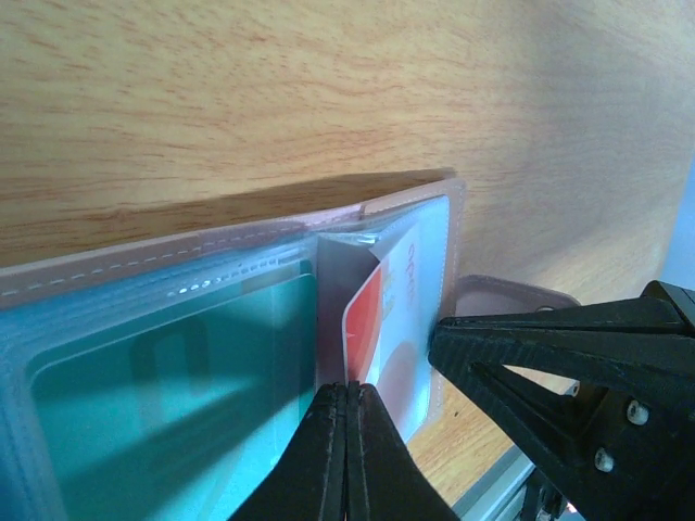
Q: Using depth, how far is the surface at [108, 41] from the surface at [633, 226]? Reply in plain English.
A: Best guess: 16.3 in.
Q: the camera and the surface at [633, 226] less than 8 in apart?
A: No
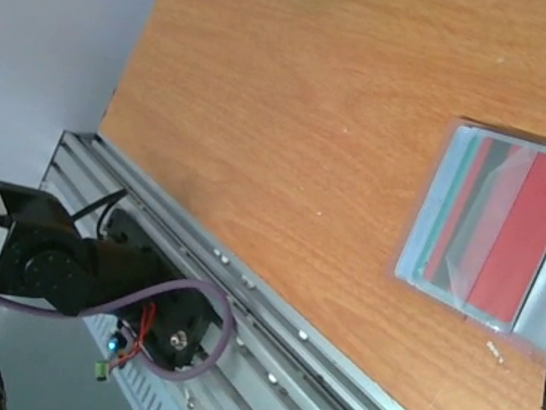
Q: Using depth, how far is the surface at [455, 109] from the surface at [170, 161]? Reply in plain English.
A: Best guess: 11.8 in.
Q: the camera and the surface at [249, 84] less than 9 in apart?
A: No
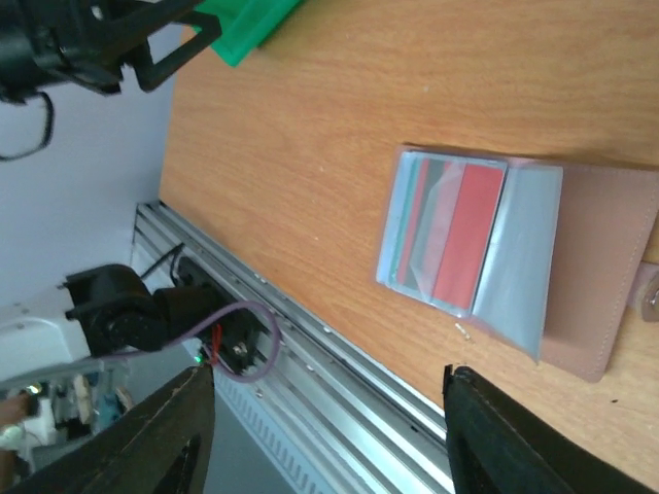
Q: Using depth, how far is the surface at [317, 430] from the surface at [181, 53]? Reply in plain English.
A: Best guess: 13.1 in.
Q: the camera and the surface at [258, 136] less than 7 in apart?
A: No
